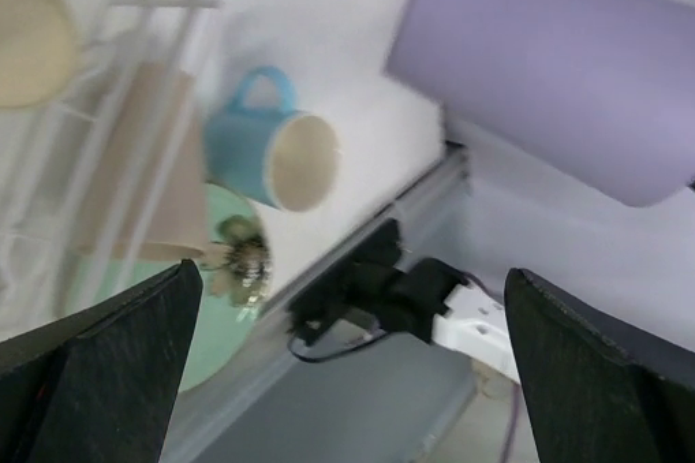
Tool tip moves 0.12 m along its heading. Still short of the mint-green plate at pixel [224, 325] afterwards?
Yes.
Am I to the right of the cup at pixel [269, 153], meaning I should slide left?
Yes.
Does the end effector need a leftward or rightward shift to align with the dish rack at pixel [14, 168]?
Left.
how far ahead along the gripper direction is the dish rack
About 0.165 m.
I'm aiming for the mint-green plate: left or right from here?
Left.
Forward distance along the approach axis, fingertips to the cup at pixel [269, 153]?
About 0.204 m.
